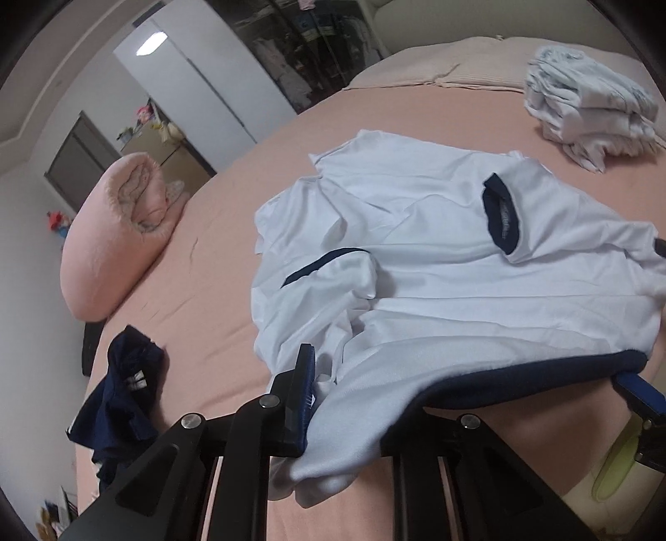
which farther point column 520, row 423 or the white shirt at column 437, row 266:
the white shirt at column 437, row 266
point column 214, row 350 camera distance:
0.269 m
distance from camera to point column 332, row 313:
0.168 m
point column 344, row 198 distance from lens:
0.300 m
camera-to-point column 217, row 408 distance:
0.213 m
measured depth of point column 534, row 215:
0.133 m
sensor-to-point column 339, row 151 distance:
0.355 m
